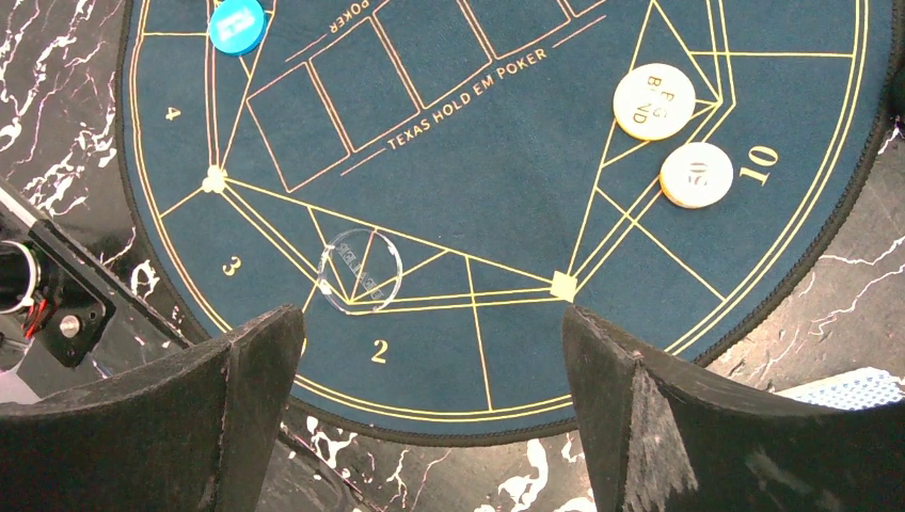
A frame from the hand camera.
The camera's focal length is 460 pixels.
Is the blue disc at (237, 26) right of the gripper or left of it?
left
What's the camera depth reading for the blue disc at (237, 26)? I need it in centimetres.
37.5
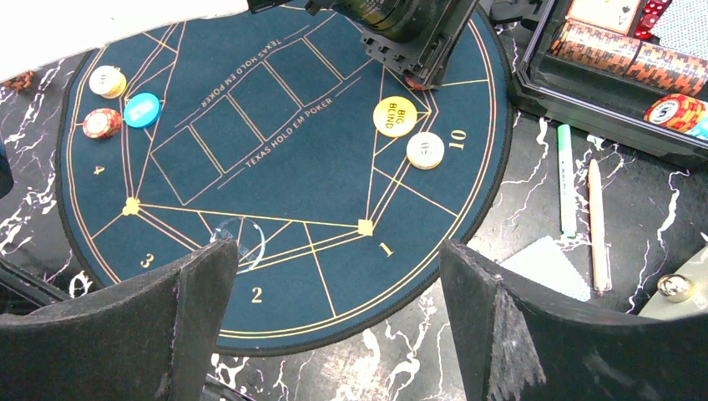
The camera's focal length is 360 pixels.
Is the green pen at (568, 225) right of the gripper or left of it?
right
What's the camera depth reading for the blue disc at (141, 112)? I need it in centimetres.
46.8
